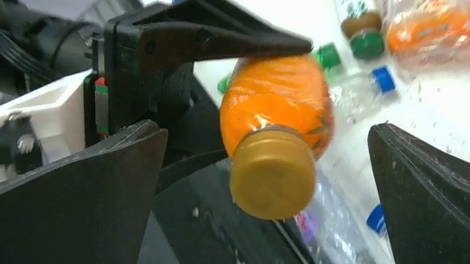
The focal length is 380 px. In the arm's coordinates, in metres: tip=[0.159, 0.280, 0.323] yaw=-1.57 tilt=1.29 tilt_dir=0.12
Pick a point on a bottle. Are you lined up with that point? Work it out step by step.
Bottle: at (276, 108)
Where the gripper would land if lowered straight down: (285, 140)
Offset right in the image ≈ -0.010 m
Offset up in the image ≈ 0.021 m
Image right, in the arm's axes = (cos(yaw), sin(yaw)) = (cos(-1.57), sin(-1.57)) = (0.001, -1.000)
Image up, in the arm's axes = (-sin(yaw), cos(yaw)) = (1.000, 0.001)
Move = offset right × image right + offset up × image up = -0.010 × (0.001, -1.000) + 0.021 × (1.000, 0.001) = (0.021, 0.010) m
New position = tip + move = (0.159, 0.280) + (0.021, 0.010) = (0.180, 0.290) m
Distance to move = √(0.021² + 0.010²) = 0.023 m
Lined up (within 0.02 m)? 0.023 ≥ 0.02, so no
